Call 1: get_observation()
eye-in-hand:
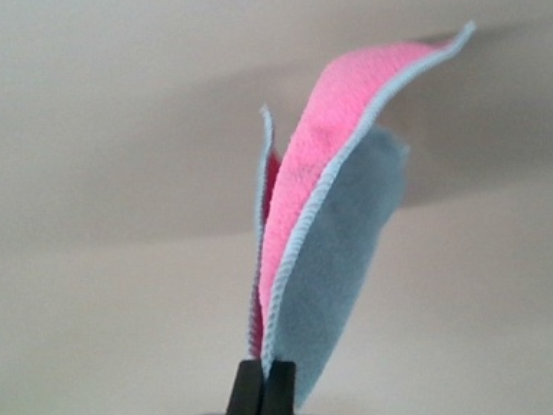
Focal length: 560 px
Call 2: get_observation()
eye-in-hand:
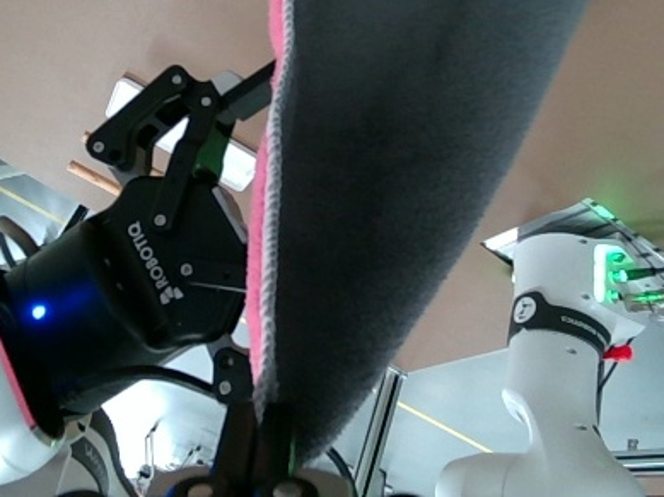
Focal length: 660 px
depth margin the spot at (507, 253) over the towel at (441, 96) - 78 cm
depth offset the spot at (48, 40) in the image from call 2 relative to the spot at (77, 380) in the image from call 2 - 59 cm
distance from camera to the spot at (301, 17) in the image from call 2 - 18 cm
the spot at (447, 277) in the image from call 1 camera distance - 51 cm
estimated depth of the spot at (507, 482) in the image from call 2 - 70 cm
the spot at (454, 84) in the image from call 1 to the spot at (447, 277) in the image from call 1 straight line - 18 cm
